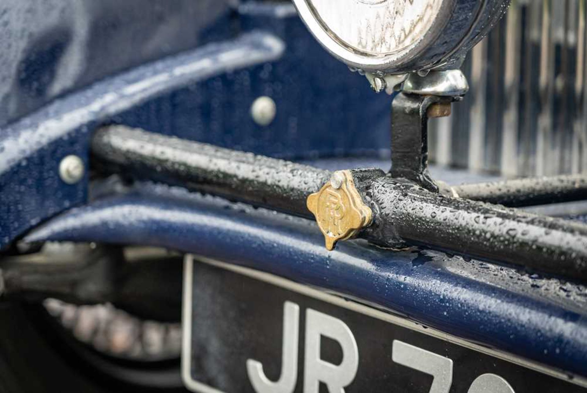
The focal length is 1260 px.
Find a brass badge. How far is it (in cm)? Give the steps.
Location: (338, 209)
Edges: (333, 247), (337, 170)
Apparent size = sqrt((337 - 333)^2 + (247 - 170)^2) = 77 px
Real size ≈ 6.6 cm
Depth = focal length * real size / apparent size = 1260 * 6.6 / 77 = 108.0 cm
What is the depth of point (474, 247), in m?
1.012
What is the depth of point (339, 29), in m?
1.066
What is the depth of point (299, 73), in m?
1.550
